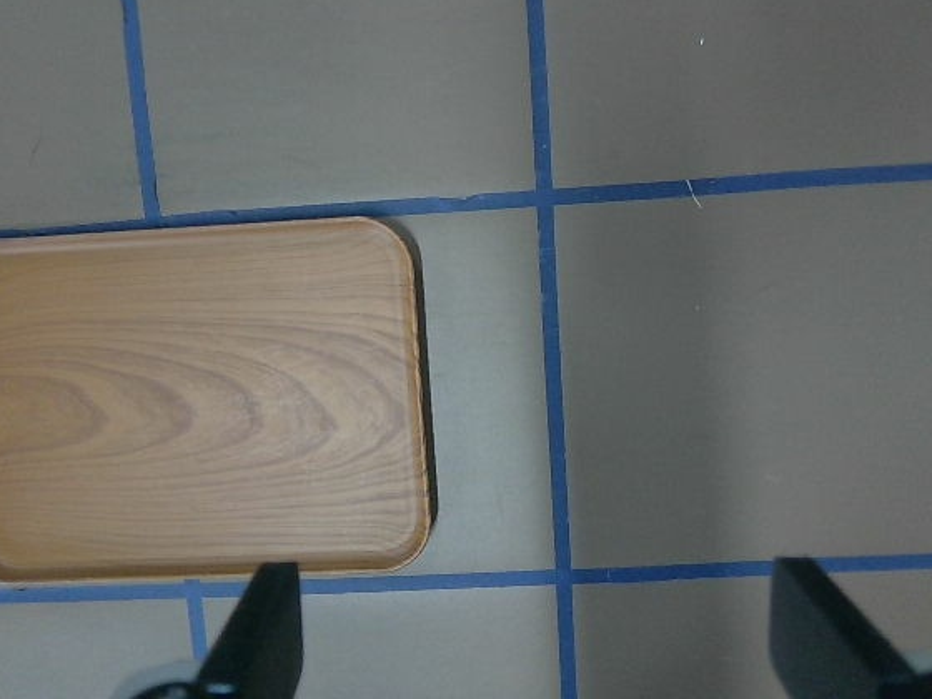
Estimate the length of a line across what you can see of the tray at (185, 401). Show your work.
Real size ≈ 22.9 cm
Edges: (174, 228), (194, 577)
Size in the image = √((194 − 174)² + (577 − 228)²) = 350 px
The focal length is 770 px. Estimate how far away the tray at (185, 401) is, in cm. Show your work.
Depth = focal length × real size ÷ size in the image = 770 × 22.9 ÷ 350 = 50.4 cm
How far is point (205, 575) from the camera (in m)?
0.508
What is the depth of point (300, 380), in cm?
48.8
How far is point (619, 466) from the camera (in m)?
0.486
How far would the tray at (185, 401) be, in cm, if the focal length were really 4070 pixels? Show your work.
Depth = focal length × real size ÷ size in the image = 4070 × 22.9 ÷ 350 = 266.3 cm
